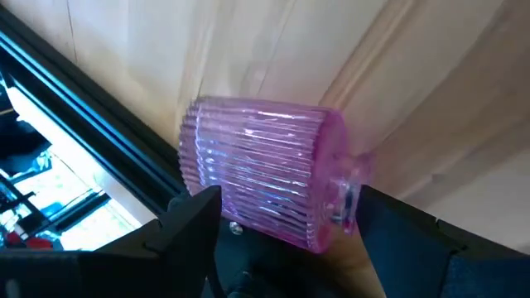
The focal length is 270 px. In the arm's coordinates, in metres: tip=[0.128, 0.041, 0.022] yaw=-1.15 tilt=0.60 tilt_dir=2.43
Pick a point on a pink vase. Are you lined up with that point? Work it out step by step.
Pink vase: pixel (263, 148)
Where the gripper would land, going straight down: (291, 198)
Gap right in the picture ≈ -0.015 m
Gap up in the picture ≈ 0.019 m
Picture right, in the arm's axes = (cos(yaw), sin(yaw)) = (cos(-1.15), sin(-1.15)) = (0.408, -0.913)
Picture up, in the arm's axes = (-sin(yaw), cos(yaw)) = (0.913, 0.408)
Move = gap right × picture right + gap up × picture up = -0.015 × (0.408, -0.913) + 0.019 × (0.913, 0.408) = (0.011, 0.021) m
Goal = tip + move = (0.128, 0.041) + (0.011, 0.021) = (0.139, 0.062) m
Distance to move = √(0.011² + 0.021²) = 0.024 m
Lined up (within 0.02 m)? 0.024 ≥ 0.02, so no
